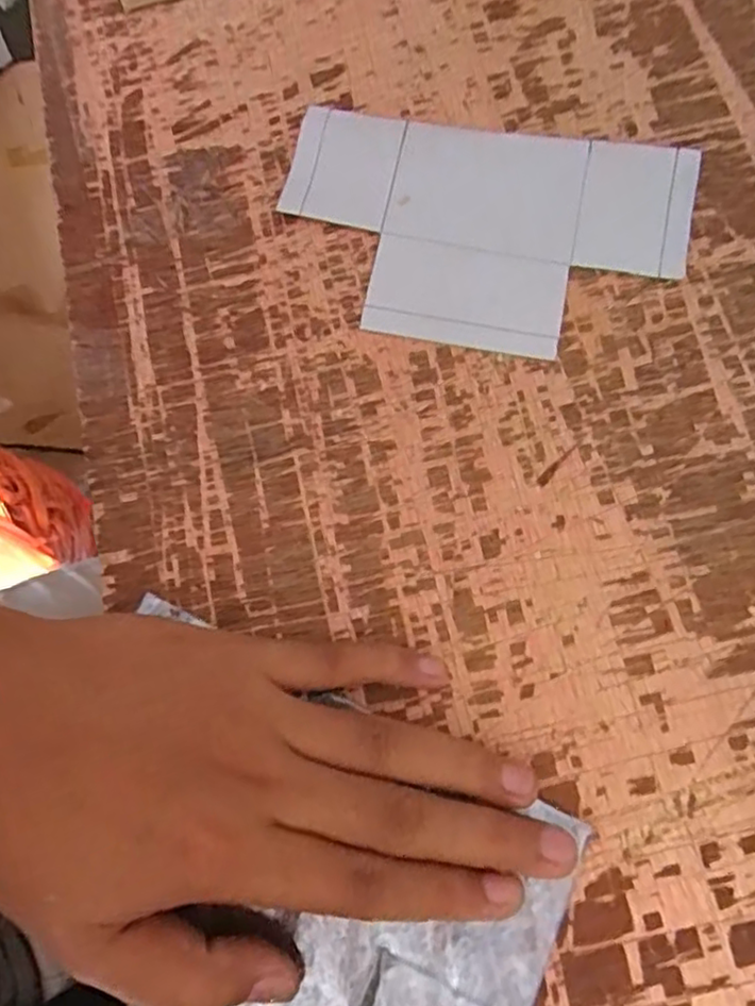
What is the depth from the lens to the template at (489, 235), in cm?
28.7
